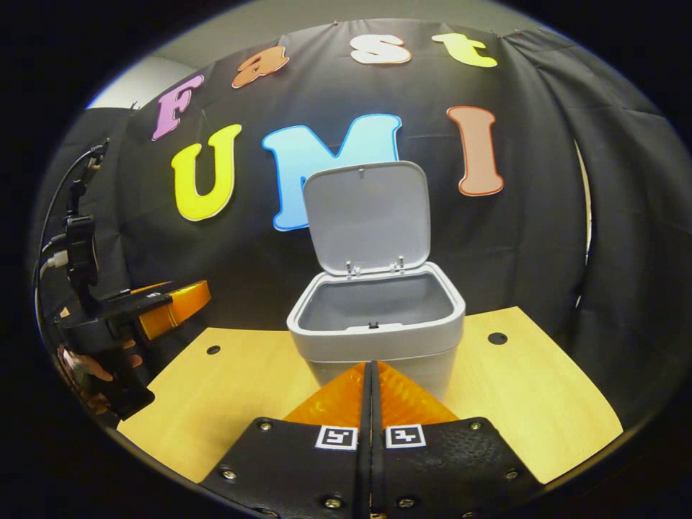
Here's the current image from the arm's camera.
The spot at pixel [308, 145] sits 48.7 cm from the camera.
The bench seen at [224, 389] sits 41.7 cm from the camera.
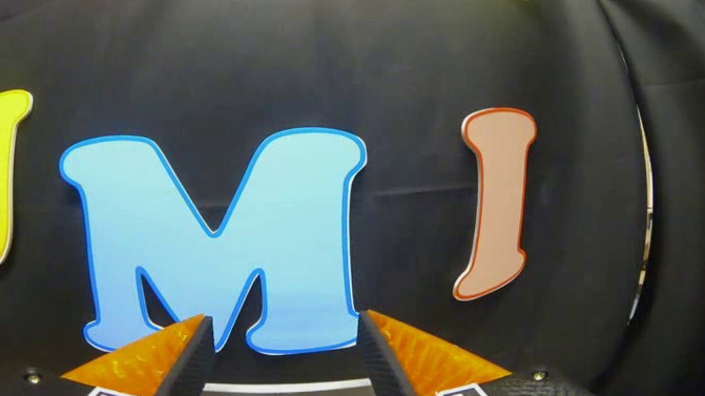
The spot at pixel [378, 4] sits 37.8 cm from the camera.
The spot at pixel [164, 231] sits 30.1 cm from the camera.
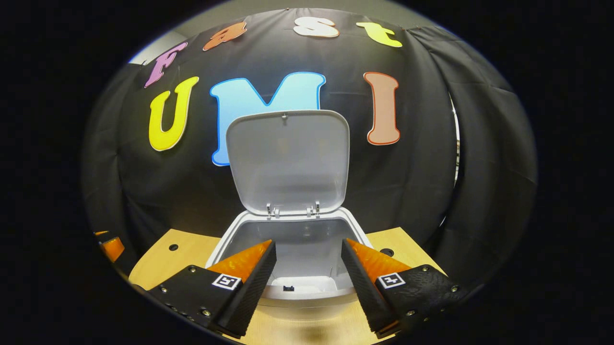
The lid seen at [288, 160] sits 22.5 cm from the camera.
The spot at pixel [197, 144] sits 38.3 cm from the camera.
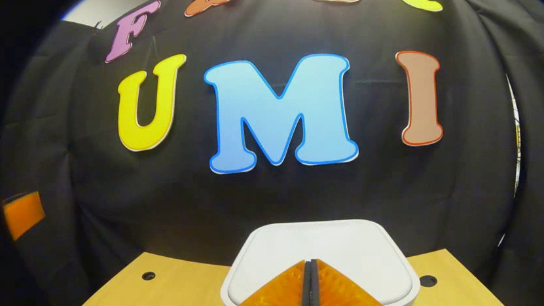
The spot at pixel [480, 159] sits 36.7 cm from the camera.
The spot at pixel [214, 244] sits 54.5 cm from the camera.
